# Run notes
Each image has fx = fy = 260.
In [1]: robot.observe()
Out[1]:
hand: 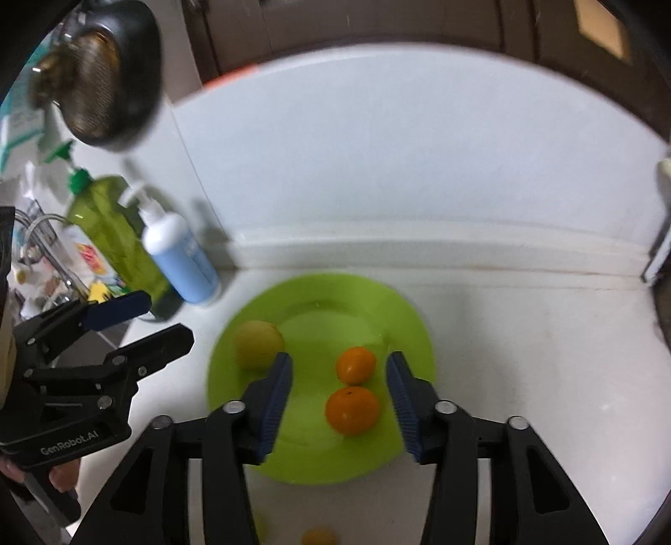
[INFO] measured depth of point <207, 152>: 24.1 cm
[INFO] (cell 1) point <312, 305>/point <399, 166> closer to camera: Point <399, 166>
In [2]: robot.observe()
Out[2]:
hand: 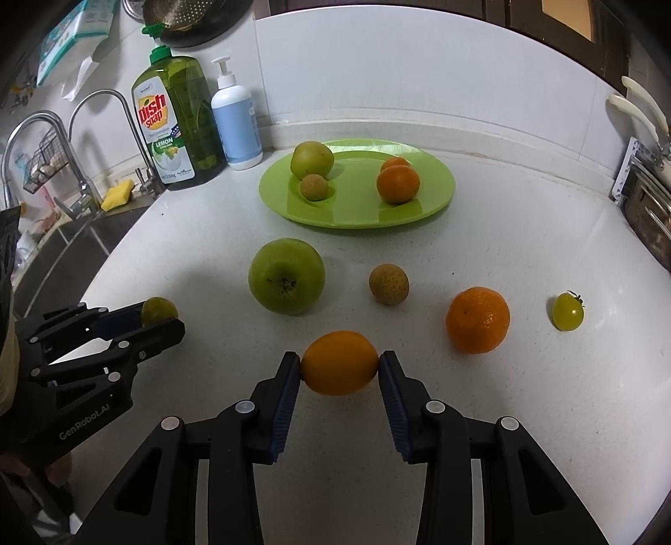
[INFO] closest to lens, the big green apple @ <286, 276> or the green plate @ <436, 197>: The big green apple
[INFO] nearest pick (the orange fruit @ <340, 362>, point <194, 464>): Point <194, 464>
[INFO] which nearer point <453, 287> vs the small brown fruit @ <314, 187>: Point <453, 287>
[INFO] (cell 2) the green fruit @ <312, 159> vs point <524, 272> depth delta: 7.1 cm
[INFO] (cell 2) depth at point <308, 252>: 15.8 cm
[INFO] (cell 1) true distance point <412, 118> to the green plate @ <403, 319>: 19.3 cm
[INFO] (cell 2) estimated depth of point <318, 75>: 29.9 cm
